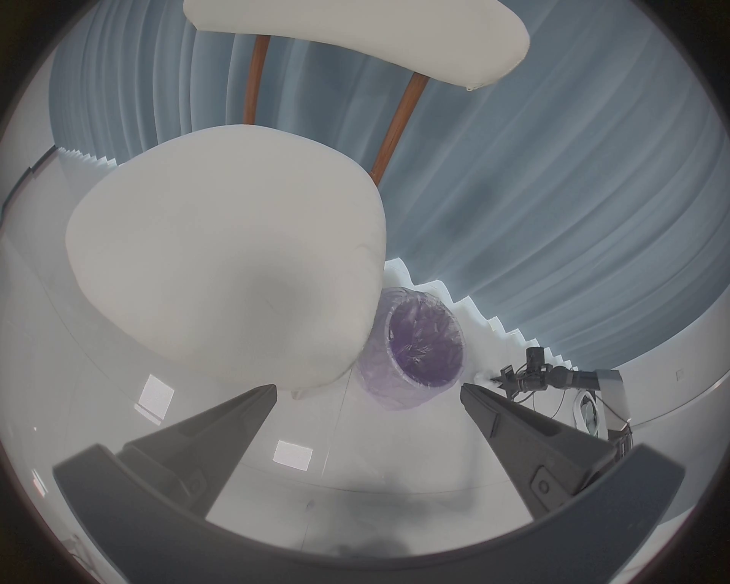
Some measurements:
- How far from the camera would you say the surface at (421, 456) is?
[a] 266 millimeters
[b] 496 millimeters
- b
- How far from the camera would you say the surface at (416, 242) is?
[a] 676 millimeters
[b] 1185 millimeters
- a
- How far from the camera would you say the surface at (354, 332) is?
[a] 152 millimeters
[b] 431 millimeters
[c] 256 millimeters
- a
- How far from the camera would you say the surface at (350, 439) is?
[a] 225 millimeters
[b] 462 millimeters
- b
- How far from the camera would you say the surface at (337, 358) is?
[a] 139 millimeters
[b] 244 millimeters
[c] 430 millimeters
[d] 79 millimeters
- a
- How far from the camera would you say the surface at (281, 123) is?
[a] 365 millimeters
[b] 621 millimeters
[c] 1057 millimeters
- a
